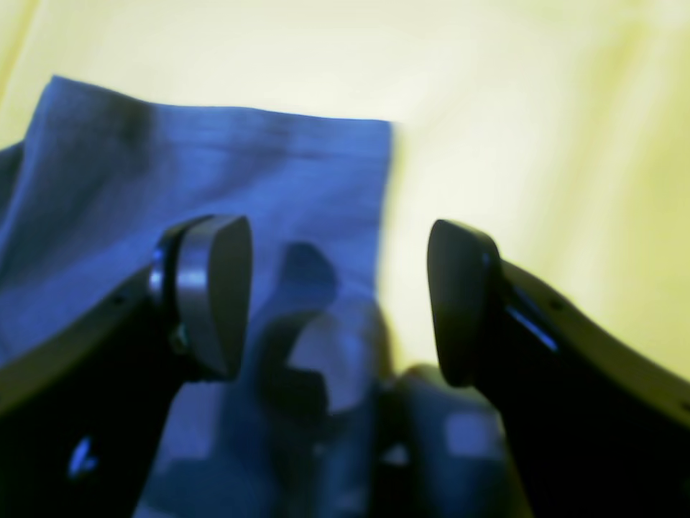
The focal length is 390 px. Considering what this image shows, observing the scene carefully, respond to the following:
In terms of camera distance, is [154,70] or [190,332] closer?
[190,332]

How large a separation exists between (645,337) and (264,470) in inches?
6.04

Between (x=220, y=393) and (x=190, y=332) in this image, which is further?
(x=220, y=393)

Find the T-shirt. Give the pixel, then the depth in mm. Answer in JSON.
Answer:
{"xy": [196, 165], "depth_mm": 171}

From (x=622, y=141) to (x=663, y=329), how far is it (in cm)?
7.3

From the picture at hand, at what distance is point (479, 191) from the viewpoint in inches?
6.32

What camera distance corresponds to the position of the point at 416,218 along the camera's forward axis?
16.2 cm

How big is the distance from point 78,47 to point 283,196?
0.408ft

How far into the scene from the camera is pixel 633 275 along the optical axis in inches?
5.98

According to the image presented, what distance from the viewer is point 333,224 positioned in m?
0.164

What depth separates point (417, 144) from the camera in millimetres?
165

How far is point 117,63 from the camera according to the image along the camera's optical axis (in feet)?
0.585

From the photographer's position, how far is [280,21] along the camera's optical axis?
6.87 inches

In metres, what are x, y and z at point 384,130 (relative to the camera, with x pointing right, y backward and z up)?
(0.017, -0.165, 0.054)

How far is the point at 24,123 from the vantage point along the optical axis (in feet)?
0.587

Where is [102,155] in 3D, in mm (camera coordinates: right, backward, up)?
(-108, -172, 46)
